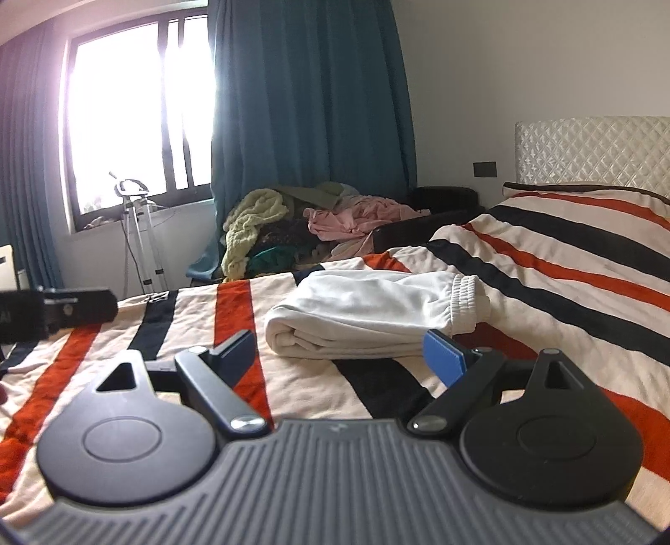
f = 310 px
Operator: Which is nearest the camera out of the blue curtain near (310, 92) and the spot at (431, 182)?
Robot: Of the blue curtain near (310, 92) and the spot at (431, 182), the camera is closer to the blue curtain near (310, 92).
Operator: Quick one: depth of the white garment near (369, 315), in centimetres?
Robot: The white garment near (369, 315) appears at a camera distance of 53.0 cm.
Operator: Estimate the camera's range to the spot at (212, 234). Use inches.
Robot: Measured from the camera, the spot at (212, 234) is 71.3 in away.
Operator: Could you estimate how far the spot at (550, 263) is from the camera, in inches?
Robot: In this image, the depth of the spot at (550, 263) is roughly 28.9 in.
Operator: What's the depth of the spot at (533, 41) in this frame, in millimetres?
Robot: From the lens, the spot at (533, 41) is about 1012 mm away.
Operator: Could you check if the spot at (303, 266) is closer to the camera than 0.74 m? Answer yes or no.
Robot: no
